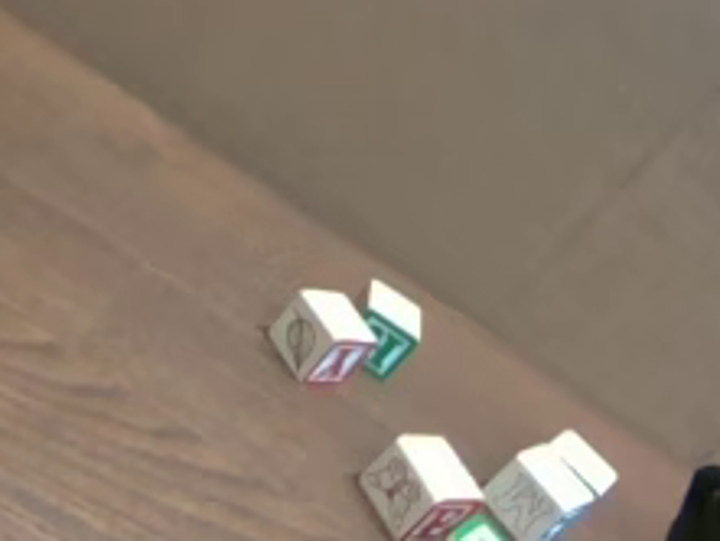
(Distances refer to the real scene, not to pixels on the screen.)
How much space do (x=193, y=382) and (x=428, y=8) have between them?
275 mm

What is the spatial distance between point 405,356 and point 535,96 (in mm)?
177

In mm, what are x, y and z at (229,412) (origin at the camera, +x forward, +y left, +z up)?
(437, 54, -57)

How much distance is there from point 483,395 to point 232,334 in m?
0.17

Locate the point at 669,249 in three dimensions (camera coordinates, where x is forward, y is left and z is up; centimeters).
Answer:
(65.0, -16.7, 1.4)

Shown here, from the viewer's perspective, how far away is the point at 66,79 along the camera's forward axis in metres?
0.58

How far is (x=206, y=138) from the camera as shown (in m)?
0.65

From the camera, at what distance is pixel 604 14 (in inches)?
23.48

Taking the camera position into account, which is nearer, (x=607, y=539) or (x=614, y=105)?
(x=607, y=539)

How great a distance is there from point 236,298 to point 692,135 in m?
0.27

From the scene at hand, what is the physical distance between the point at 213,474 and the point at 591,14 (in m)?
0.34

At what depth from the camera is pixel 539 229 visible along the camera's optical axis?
0.65 meters

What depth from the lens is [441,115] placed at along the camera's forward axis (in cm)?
62.8

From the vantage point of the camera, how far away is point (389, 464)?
0.45 meters

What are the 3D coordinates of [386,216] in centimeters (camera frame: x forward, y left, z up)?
(65.8, -1.3, 3.3)

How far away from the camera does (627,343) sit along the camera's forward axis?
26.72 inches

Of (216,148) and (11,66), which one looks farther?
(216,148)

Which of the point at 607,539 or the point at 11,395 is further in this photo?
the point at 607,539

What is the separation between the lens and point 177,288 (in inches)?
19.04

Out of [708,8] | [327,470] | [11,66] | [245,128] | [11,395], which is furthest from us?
[245,128]

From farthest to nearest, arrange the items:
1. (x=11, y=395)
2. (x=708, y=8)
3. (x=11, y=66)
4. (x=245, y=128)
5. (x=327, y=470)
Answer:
(x=245, y=128)
(x=708, y=8)
(x=11, y=66)
(x=327, y=470)
(x=11, y=395)

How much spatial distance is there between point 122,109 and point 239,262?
127 mm

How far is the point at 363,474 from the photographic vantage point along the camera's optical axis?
463 millimetres
